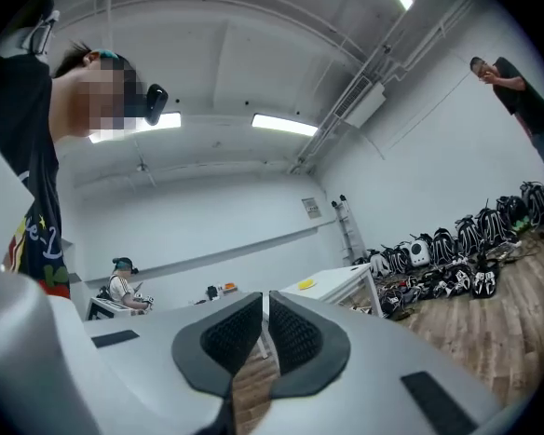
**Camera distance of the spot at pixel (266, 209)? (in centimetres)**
It's about 311.0 cm away.

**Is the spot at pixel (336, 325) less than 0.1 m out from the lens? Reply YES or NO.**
YES

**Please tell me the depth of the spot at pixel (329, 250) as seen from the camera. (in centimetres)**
Depth: 343.8 cm.

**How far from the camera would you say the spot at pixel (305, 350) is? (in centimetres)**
The spot at pixel (305, 350) sits about 6.1 cm away.

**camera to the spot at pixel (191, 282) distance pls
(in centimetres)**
Around 203.5 cm.

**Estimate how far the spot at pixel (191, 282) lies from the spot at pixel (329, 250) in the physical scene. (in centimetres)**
My estimate is 316.7 cm.

